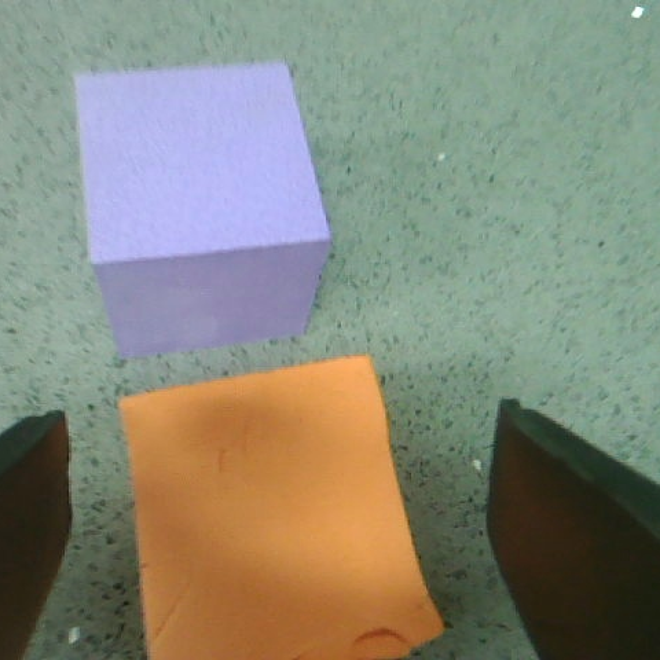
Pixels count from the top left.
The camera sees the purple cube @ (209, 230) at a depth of 0.171m.
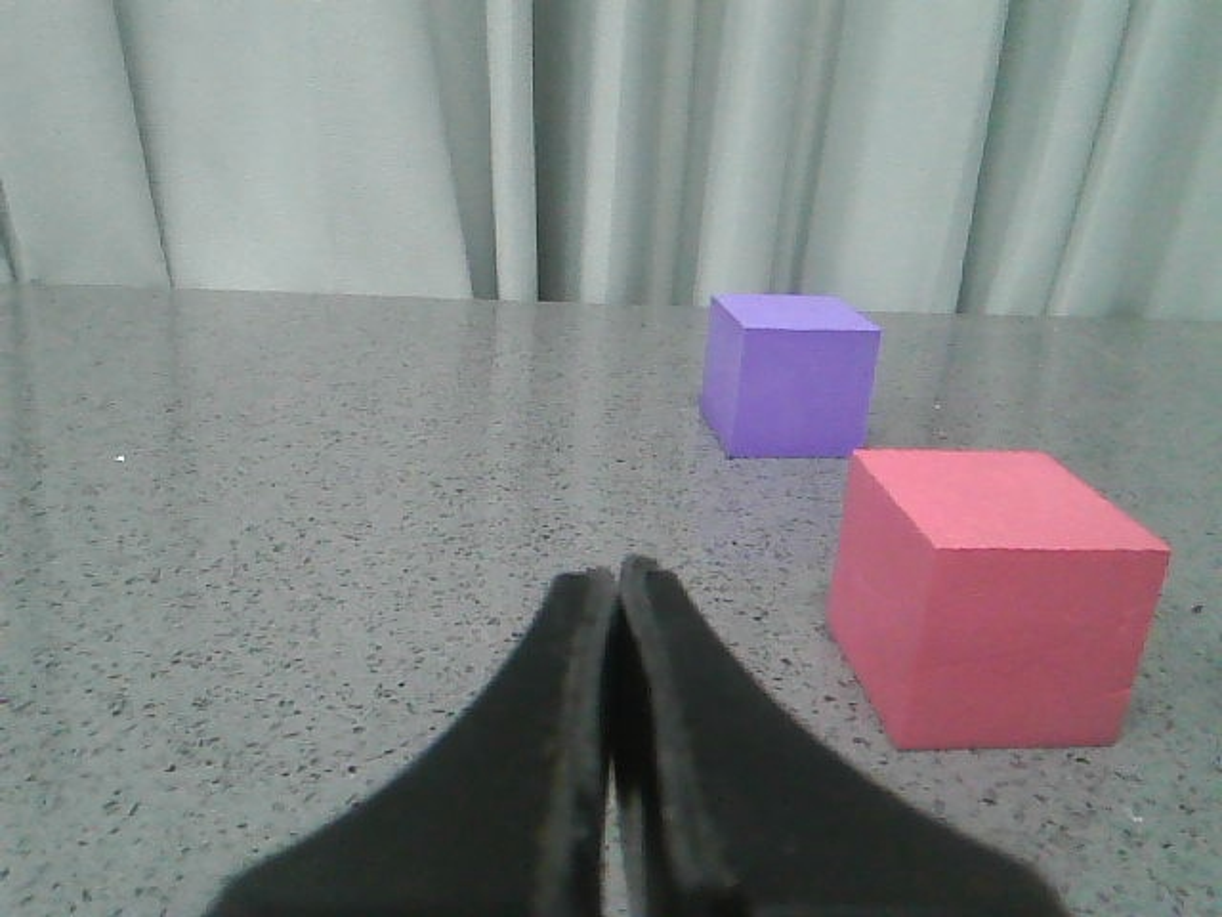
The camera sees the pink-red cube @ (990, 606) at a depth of 0.227m.
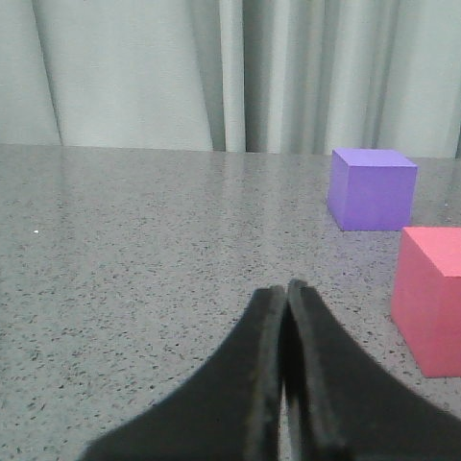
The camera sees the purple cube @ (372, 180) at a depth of 0.398m.
